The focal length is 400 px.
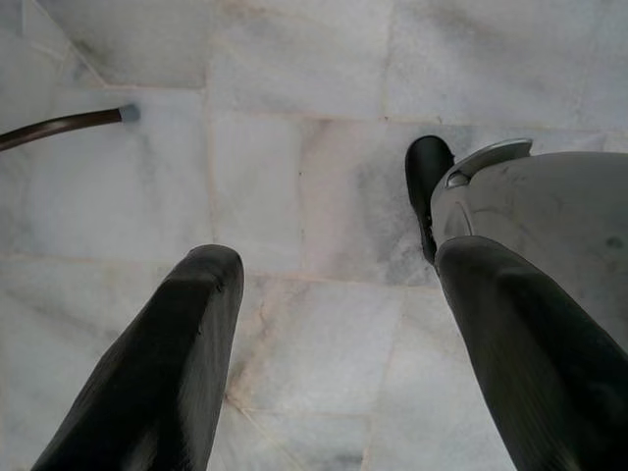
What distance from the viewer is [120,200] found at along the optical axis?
622mm

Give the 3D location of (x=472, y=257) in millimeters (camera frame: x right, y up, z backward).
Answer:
(35, -5, -89)

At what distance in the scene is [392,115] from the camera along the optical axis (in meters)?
0.573

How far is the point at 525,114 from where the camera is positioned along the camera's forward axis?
56.2 cm

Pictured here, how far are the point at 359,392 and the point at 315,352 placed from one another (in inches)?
3.81

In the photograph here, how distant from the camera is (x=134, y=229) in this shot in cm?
62.7

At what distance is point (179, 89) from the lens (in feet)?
1.932

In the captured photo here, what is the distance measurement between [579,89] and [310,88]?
0.377 m

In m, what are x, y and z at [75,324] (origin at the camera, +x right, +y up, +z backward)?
(-0.407, -0.147, -0.667)

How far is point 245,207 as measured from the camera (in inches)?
23.82

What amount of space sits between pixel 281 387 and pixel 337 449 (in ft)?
0.473

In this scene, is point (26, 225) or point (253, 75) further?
point (26, 225)

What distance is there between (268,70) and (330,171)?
171 millimetres

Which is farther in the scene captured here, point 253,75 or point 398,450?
point 398,450

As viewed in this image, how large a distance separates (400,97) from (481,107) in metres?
0.115

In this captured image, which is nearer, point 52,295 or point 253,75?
point 253,75

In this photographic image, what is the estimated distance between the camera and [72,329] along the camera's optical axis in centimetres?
66.9

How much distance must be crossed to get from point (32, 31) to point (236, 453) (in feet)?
2.442

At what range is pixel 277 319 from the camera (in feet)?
2.068

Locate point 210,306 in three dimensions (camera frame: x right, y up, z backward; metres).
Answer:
(-0.019, -0.012, -0.070)

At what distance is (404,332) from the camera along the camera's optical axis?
2.033ft
